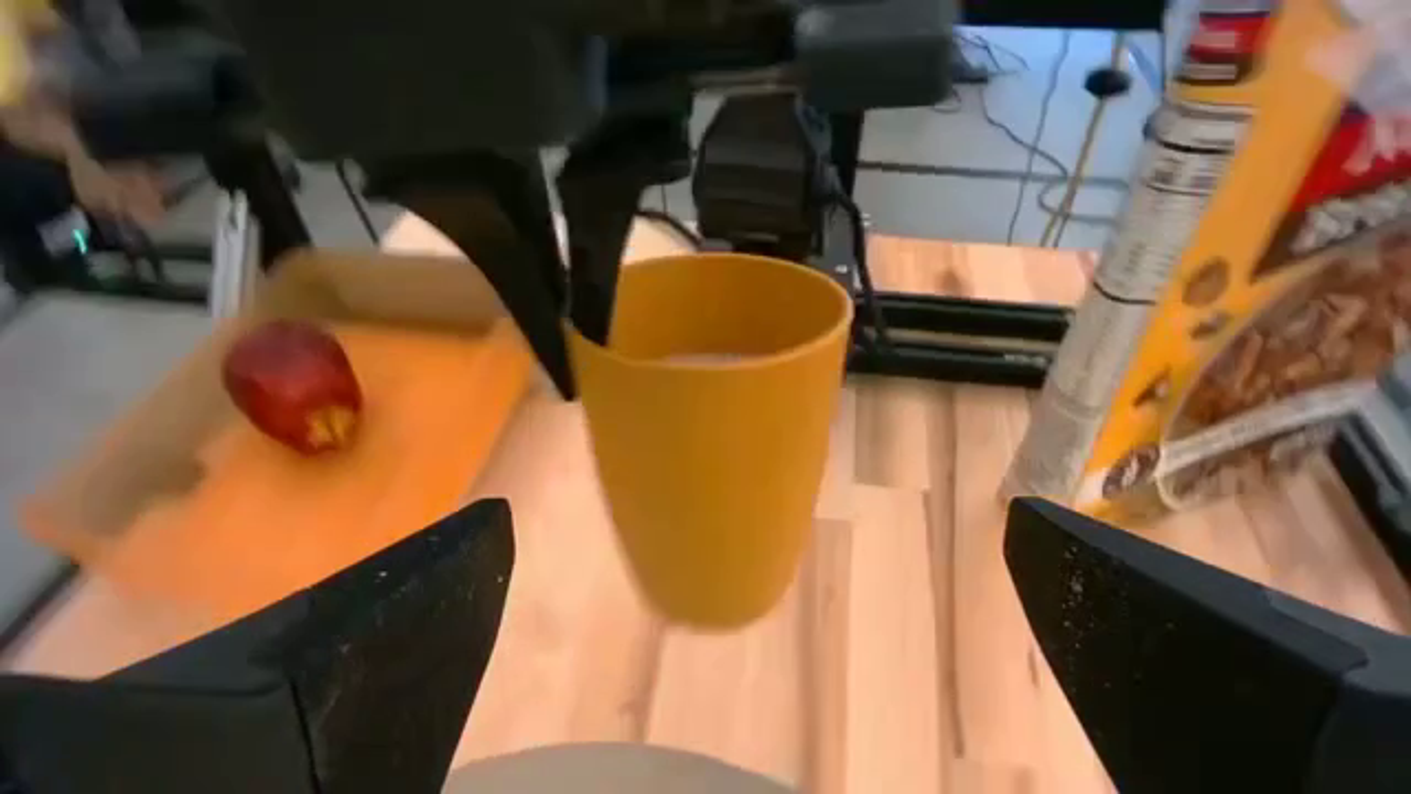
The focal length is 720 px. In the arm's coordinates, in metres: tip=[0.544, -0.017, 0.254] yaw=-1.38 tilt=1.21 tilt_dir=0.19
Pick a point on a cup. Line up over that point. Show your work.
Cup: pixel (711, 431)
Going straight down, the gripper lands: below the picture
Error right in the picture ≈ -0.008 m
Error up in the picture ≈ 0.059 m
Picture right, in the arm's axes = (cos(yaw), sin(yaw)) = (cos(-1.38), sin(-1.38)) = (0.190, -0.982)
Picture up, in the arm's axes = (-sin(yaw), cos(yaw)) = (0.982, 0.190)
Move = error right · picture right + error up · picture up = -0.008 · (0.190, -0.982) + 0.059 · (0.982, 0.190) = (0.056, 0.019) m
Target = tip + move = (0.544, -0.017) + (0.056, 0.019) = (0.600, 0.002) m
Distance to move = √(0.056² + 0.019²) = 0.059 m
Lined up before moving (within 0.02 m)? 0.059 ≥ 0.02, so no
